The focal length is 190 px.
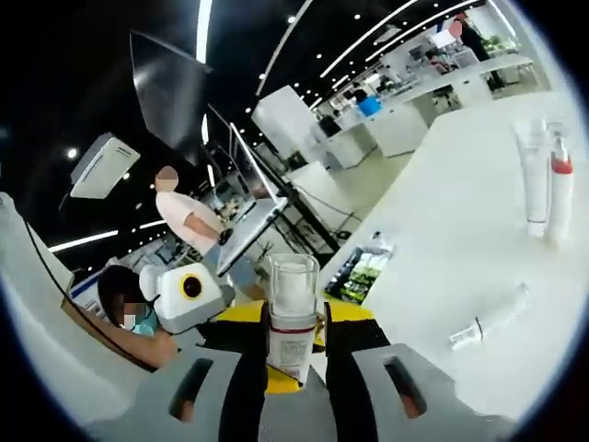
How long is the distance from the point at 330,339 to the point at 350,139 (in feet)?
12.586

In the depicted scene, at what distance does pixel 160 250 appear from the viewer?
13.768 ft

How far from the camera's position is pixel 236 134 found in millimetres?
444

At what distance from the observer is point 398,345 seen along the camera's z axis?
0.172 feet

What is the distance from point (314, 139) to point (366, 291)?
14.727 ft

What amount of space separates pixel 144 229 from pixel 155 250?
637 mm

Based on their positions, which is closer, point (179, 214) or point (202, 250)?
point (179, 214)

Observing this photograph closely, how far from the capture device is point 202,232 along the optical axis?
126.7 cm

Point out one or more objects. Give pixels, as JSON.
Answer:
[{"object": "small bottle", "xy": [488, 318]}]

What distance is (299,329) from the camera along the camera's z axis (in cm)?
9.3

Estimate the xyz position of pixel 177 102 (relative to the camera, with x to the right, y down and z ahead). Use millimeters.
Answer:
(-345, -332, 415)

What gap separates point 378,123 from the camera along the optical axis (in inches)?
95.61

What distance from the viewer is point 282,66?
3354 millimetres

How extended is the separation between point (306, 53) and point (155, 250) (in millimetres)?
6103

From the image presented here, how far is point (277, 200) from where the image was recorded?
487 millimetres

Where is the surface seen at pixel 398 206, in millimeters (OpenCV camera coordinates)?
(268, -27, 460)

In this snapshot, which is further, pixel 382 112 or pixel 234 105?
pixel 234 105
